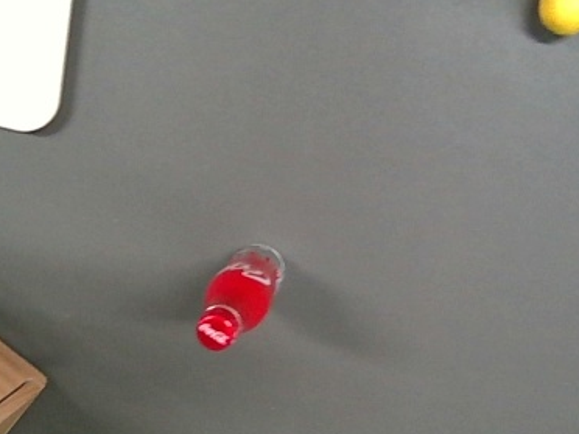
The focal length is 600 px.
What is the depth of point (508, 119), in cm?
55.7
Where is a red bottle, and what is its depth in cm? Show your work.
Location: (242, 293)
Edges: (210, 283), (267, 312)
Size in pixels = sqrt((267 - 210)^2 + (312 - 283)^2) = 64 px
Actual size ≈ 5.0 cm
Distance from the camera = focal length * actual size / size in pixels = 600 * 5.0 / 64 = 46.9 cm
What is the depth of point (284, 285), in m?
0.60
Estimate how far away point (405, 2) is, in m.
0.54
